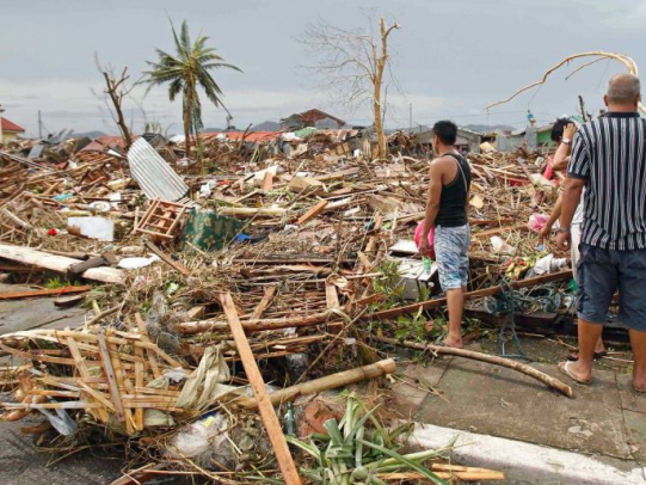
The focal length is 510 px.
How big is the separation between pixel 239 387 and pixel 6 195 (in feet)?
36.0

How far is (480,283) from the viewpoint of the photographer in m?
5.26

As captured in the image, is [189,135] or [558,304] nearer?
[558,304]

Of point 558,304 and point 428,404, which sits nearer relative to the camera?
point 428,404

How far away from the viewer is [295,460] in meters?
2.78

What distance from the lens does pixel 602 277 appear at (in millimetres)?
3260

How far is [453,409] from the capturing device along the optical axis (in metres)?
3.32

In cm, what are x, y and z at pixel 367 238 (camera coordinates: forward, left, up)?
(634, -56, 5)

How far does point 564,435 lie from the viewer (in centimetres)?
291

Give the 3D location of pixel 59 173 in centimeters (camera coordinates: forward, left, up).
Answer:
(1394, 693, 181)

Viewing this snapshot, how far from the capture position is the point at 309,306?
4.32 meters

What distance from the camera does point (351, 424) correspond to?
9.27 feet

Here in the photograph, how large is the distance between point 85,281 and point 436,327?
519cm

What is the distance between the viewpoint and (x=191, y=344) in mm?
3608

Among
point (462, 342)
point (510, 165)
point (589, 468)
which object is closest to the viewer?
point (589, 468)

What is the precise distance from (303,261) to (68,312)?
2998 millimetres

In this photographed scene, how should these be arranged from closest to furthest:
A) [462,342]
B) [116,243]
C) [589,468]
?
[589,468], [462,342], [116,243]

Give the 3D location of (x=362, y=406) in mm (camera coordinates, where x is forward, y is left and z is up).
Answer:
(2952, -233, -959)

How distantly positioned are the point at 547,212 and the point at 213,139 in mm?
18767

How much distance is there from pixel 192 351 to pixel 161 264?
2648 millimetres

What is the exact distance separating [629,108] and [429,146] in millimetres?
20492

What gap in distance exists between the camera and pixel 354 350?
361cm

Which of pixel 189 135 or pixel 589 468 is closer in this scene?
pixel 589 468
